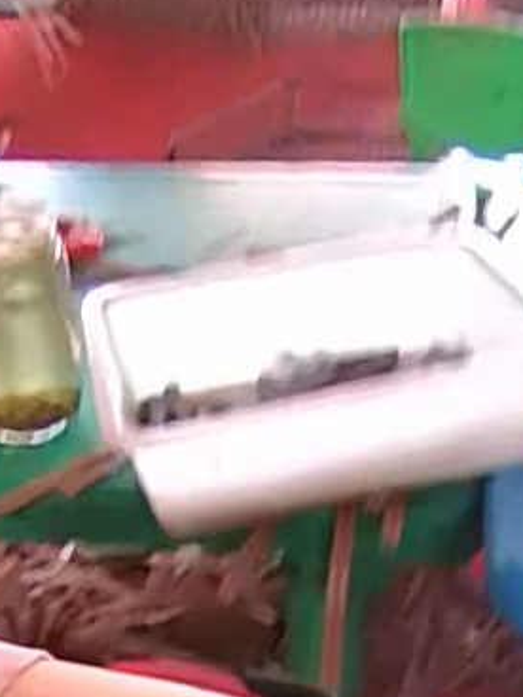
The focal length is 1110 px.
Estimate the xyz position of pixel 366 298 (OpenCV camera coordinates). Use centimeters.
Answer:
(7.3, -3.4, 78.0)

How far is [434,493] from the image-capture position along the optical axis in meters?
0.65

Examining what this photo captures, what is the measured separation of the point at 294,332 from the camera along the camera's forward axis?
78.5 cm

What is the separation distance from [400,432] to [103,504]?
0.20m

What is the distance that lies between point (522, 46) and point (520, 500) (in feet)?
4.00

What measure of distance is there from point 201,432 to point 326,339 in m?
0.23

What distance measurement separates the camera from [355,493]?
63.2 centimetres

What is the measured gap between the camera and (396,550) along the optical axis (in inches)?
26.01

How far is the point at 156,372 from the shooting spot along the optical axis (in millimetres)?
785

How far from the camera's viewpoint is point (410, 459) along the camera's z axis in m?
0.62

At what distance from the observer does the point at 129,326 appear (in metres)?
0.76

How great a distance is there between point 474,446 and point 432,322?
0.533ft

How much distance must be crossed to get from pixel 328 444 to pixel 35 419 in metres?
0.23

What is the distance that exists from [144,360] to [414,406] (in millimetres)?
241

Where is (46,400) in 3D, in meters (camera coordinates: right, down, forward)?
(-0.142, 0.035, 0.742)

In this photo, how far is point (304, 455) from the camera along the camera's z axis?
60.0cm

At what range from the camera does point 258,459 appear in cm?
59.3

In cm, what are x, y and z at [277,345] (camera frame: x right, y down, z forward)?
(1.1, -0.1, 78.8)
